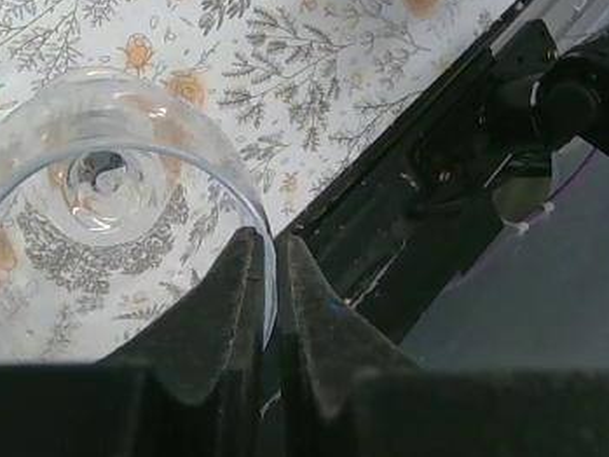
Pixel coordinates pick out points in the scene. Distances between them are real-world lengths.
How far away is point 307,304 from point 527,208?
1.794ft

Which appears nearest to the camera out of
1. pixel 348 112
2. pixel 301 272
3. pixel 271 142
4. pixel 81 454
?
pixel 81 454

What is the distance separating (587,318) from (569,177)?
0.137 meters

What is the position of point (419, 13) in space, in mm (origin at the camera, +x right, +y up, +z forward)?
(90, 169, 528)

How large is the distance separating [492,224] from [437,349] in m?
0.116

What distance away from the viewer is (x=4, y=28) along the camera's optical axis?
35.9 centimetres

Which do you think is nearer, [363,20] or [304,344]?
[304,344]

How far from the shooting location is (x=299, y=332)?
0.282 feet

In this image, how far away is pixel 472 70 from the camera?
0.559m

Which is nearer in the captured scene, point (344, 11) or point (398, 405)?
point (398, 405)

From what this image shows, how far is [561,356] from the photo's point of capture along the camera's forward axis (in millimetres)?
650

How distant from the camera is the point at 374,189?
514 millimetres

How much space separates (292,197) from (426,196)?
124mm

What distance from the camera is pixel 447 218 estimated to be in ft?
1.828

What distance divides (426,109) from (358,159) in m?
0.077

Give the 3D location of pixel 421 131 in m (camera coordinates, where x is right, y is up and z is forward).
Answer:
(0.091, 0.076, 0.533)

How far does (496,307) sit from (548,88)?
7.89 inches

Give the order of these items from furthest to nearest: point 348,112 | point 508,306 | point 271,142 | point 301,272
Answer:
point 508,306 → point 348,112 → point 271,142 → point 301,272

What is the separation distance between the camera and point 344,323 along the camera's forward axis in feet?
0.310

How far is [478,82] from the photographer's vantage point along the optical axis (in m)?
0.562

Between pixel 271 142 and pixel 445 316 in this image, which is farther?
pixel 445 316

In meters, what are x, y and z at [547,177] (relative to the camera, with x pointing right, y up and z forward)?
(0.218, 0.047, 0.622)

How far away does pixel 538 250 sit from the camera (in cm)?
62.5
